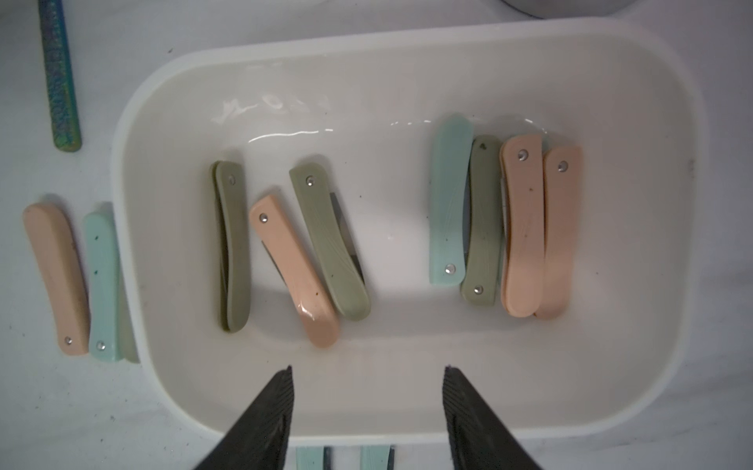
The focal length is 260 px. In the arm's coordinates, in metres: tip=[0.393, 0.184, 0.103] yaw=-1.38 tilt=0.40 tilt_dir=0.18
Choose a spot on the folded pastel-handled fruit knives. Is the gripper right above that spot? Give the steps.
Folded pastel-handled fruit knives: at (293, 268)
Spot straight below the gripper: (368, 310)
Offset right in the image ≈ -0.048 m
Offset up in the image ≈ 0.026 m
Image right, in the arm's axes = (cos(yaw), sin(yaw)) = (cos(-1.38), sin(-1.38)) = (0.190, -0.982)
Image up, in the arm's axes = (-sin(yaw), cos(yaw)) = (0.982, 0.190)
Move = offset right · image right + offset up · image up = -0.048 · (0.190, -0.982) + 0.026 · (0.982, 0.190) = (0.016, 0.052) m
New position = tip + move = (0.393, 0.184) + (0.016, 0.052) = (0.409, 0.236) m
Length of the move = √(0.016² + 0.052²) = 0.054 m
Lined up (within 0.02 m)? 0.054 ≥ 0.02, so no
